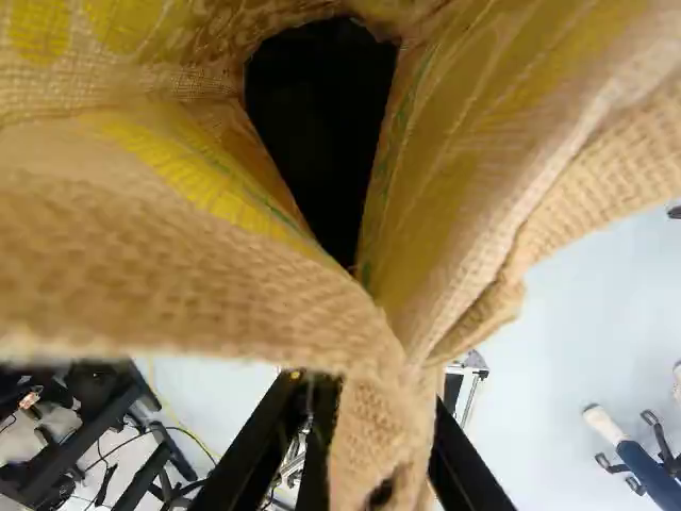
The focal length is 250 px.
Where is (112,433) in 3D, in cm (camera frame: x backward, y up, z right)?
(-162.9, -109.8, -158.0)

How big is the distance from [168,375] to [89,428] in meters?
0.38

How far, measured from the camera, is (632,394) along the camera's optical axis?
49.51 inches

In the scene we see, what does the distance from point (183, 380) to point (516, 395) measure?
1.83 metres

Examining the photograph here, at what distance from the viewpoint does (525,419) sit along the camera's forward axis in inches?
53.16

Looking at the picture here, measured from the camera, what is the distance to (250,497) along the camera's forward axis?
0.09 metres

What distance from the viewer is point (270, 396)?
0.373 feet

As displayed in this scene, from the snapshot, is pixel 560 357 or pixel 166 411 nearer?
pixel 560 357

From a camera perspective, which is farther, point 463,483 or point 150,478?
point 150,478

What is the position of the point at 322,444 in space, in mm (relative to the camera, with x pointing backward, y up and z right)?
(-94, -66, -11)

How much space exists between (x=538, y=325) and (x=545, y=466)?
0.99 m

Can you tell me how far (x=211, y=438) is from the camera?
160.8cm

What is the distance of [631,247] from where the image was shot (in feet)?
3.29

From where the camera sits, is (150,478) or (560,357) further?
(150,478)

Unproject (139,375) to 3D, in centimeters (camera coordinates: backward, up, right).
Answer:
(-146.4, -62.9, -123.3)

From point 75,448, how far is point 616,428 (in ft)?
8.62

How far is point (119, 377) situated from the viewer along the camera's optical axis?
1393 mm

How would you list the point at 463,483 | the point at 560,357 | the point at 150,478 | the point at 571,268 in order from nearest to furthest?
the point at 463,483, the point at 571,268, the point at 560,357, the point at 150,478

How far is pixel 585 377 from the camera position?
1236mm

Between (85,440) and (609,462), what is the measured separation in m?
2.77

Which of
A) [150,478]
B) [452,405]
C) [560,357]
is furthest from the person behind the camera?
[150,478]

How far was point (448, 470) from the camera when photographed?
0.09 meters

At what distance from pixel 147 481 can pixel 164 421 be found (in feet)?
1.04
